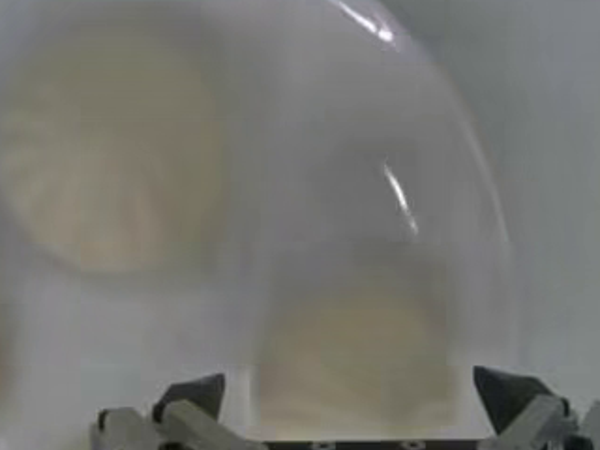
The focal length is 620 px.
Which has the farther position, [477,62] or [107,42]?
[477,62]

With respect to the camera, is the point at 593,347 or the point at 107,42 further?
the point at 593,347

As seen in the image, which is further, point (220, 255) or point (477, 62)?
point (477, 62)

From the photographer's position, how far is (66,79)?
0.220 meters

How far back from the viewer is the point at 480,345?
0.865 ft

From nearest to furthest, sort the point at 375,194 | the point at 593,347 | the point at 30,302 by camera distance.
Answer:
the point at 30,302
the point at 375,194
the point at 593,347

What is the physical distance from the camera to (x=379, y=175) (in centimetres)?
25.1

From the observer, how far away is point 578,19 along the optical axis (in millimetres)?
280

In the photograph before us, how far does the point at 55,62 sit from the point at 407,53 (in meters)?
0.132

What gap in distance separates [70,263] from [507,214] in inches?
7.11

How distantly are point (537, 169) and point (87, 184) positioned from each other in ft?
0.626

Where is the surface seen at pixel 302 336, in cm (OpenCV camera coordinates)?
(0.1, 4.4, 24.5)

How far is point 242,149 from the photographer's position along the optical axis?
23.7 cm

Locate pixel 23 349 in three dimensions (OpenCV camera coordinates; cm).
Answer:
(-9.7, 4.4, 21.9)

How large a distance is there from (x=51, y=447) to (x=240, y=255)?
9.6 centimetres

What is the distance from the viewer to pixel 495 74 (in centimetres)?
26.9

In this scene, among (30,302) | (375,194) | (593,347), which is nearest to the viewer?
(30,302)

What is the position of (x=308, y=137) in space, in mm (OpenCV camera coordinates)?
(4, -34, 243)

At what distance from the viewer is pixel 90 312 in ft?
0.738

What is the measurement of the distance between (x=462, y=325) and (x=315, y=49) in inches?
5.09

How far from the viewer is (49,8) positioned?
21.7cm

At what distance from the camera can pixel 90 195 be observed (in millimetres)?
223

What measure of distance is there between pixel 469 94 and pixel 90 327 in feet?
0.591
